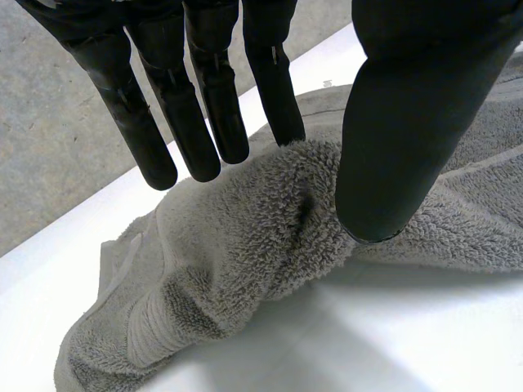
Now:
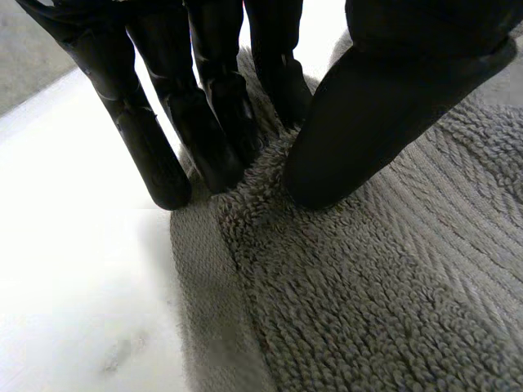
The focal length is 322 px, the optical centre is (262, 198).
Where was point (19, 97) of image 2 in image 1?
[78, 198]
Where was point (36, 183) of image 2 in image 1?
[85, 301]
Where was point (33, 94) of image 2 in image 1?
[91, 194]
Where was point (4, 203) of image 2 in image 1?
[54, 321]
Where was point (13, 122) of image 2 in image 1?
[71, 223]
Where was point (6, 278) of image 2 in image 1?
out of view
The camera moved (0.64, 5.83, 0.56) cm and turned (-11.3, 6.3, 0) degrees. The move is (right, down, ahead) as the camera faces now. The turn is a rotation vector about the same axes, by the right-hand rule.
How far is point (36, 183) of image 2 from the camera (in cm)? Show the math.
Match in image 1: (85, 301)
Lens distortion: small
Without the rotation = (85, 301) rotated by (11.3, -6.3, 0) degrees = (45, 239)
Disparity in y = 239 - 183 = 56 px
Pixels from centre = 239 - 198 = 41 px
Depth = (focal length * move down - pixels from centre * move ahead) / disparity = (322 * 5.83 - 41 * 0.56) / 56 = (1877.26 - 22.96) / 56 = 1854.3 / 56 = 33.1 cm
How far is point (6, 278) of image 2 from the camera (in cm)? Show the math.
Match in image 1: out of view, so can't triangulate
Depth ≈ 23.1 cm
